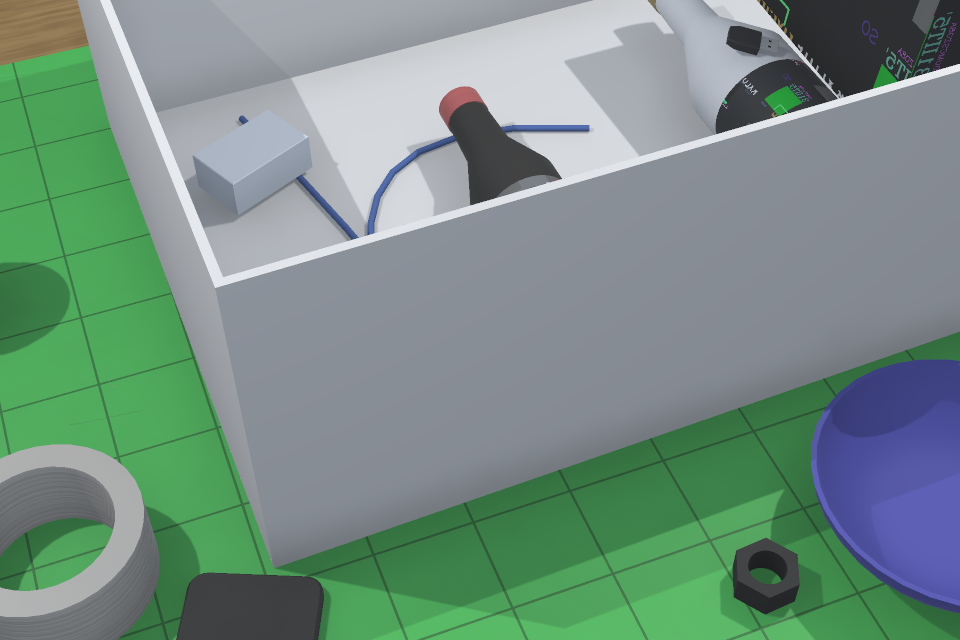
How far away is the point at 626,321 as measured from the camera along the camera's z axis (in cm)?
74.4

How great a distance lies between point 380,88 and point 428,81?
0.035 meters

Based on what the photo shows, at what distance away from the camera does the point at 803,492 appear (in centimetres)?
80.6

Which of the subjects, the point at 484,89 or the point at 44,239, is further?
the point at 484,89

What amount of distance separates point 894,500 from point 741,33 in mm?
327

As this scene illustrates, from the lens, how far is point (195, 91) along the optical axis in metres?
1.027

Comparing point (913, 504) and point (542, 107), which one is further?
point (542, 107)

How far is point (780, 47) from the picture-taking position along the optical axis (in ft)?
3.127

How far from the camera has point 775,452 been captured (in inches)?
32.47

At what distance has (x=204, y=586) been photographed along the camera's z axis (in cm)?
75.8

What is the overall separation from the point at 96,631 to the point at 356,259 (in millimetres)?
252

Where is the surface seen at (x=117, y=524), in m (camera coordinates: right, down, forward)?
(-0.186, 0.105, 0.737)

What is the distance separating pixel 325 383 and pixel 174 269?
0.597ft

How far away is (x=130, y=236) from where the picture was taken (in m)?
0.947

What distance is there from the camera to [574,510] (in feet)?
2.621

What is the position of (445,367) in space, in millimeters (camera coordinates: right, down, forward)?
(-17, 23, 712)

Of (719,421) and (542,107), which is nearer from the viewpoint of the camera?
(719,421)

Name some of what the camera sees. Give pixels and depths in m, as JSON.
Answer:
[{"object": "USB stick", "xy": [751, 41], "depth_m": 0.939}]
